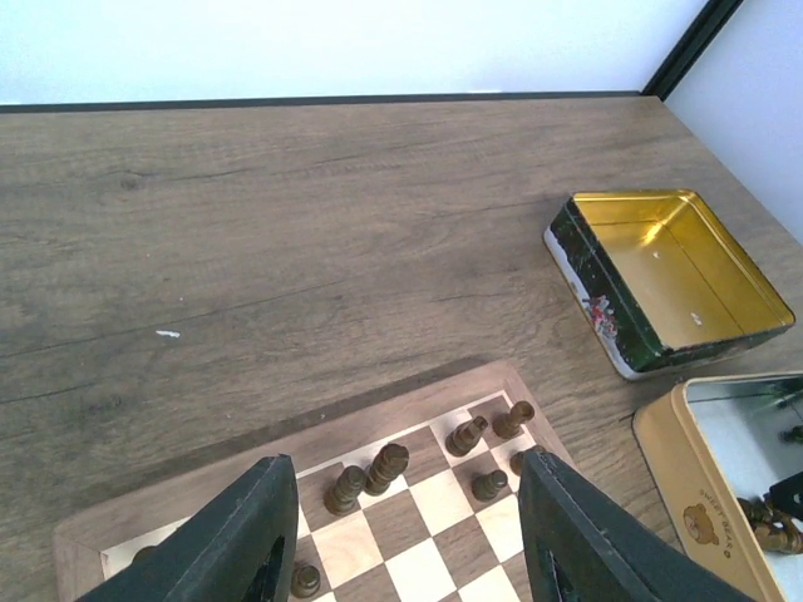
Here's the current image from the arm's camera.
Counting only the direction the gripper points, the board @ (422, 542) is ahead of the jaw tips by 0.122 metres.
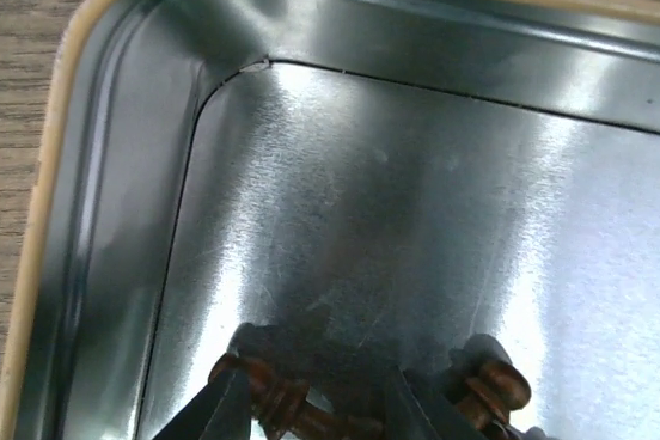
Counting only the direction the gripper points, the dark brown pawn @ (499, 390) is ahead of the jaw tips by 0.005 metres.
